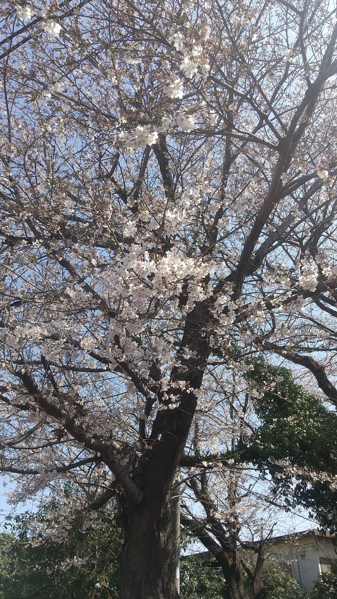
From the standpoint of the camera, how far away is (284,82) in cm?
526

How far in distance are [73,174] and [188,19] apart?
2.21 metres

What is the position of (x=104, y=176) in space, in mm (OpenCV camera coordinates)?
(-743, -1421, 4997)

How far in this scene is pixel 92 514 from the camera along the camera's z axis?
652 centimetres

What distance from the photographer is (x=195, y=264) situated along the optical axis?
10.4 feet

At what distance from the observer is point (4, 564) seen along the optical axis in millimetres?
11128

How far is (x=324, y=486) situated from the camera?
249 inches

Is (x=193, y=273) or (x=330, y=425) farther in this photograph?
(x=330, y=425)

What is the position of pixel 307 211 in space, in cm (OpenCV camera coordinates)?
(186, -117, 577)

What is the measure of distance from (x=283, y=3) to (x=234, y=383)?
14.4 ft

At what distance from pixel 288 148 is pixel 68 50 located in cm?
206

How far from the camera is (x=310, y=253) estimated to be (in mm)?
5031

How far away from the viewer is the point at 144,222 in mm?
4631

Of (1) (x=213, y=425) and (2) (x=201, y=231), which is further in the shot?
(1) (x=213, y=425)

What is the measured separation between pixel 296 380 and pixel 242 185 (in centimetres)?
391

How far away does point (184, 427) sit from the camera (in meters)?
4.50

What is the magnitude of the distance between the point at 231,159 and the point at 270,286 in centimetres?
177

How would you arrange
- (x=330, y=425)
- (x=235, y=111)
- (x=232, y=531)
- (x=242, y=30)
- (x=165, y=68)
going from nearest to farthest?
(x=165, y=68), (x=242, y=30), (x=235, y=111), (x=330, y=425), (x=232, y=531)

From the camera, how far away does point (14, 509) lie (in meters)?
5.21

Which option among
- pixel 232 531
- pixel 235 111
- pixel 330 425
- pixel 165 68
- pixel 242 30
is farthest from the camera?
pixel 232 531

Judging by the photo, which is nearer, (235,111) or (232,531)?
(235,111)

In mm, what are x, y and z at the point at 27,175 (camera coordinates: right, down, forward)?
(-1486, -1308, 4544)

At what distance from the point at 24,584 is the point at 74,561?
178cm
